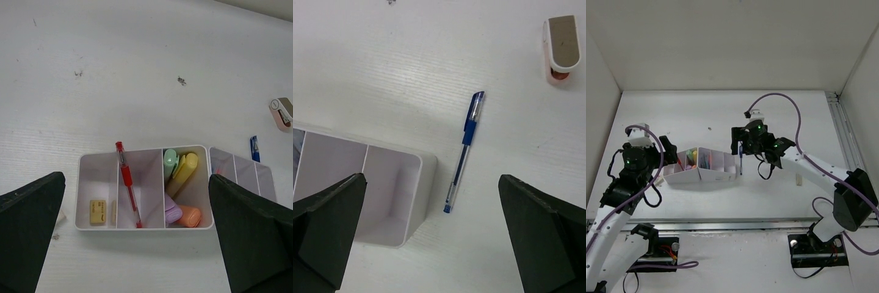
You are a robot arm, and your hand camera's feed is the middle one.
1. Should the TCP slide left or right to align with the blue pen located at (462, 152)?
right
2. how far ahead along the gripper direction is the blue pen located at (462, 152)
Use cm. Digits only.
9.9
